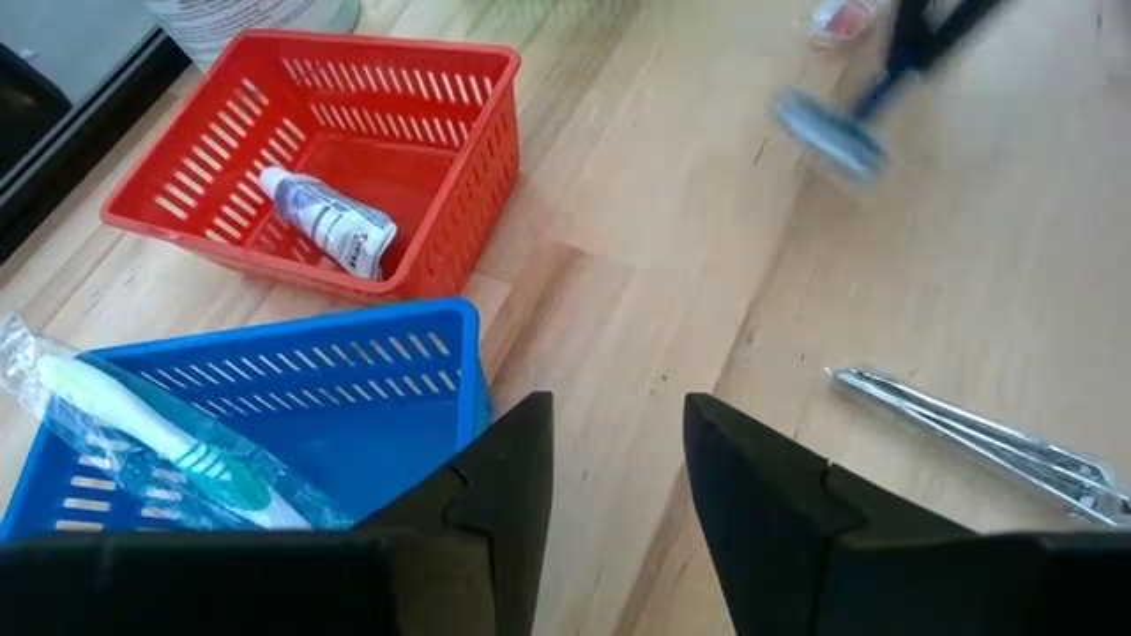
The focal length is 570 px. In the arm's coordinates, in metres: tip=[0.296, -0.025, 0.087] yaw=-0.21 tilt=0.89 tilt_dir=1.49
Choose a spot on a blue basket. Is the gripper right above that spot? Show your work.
Blue basket: at (267, 378)
Spot straight below the gripper: (646, 517)
Offset right in the image ≈ -0.129 m
Offset up in the image ≈ 0.047 m
Image right, in the arm's axes = (cos(yaw), sin(yaw)) = (cos(-0.21), sin(-0.21)) = (0.978, -0.208)
Image up, in the arm's axes = (-sin(yaw), cos(yaw)) = (0.208, 0.978)
Move = offset right * image right + offset up * image up = -0.129 * (0.978, -0.208) + 0.047 * (0.208, 0.978) = (-0.116, 0.073) m
Goal = tip + move = (0.296, -0.025) + (-0.116, 0.073) = (0.180, 0.048) m
Distance to move = sqrt((-0.116)^2 + 0.073^2) = 0.137 m
Lined up (within 0.02 m)? 0.137 >= 0.02, so no
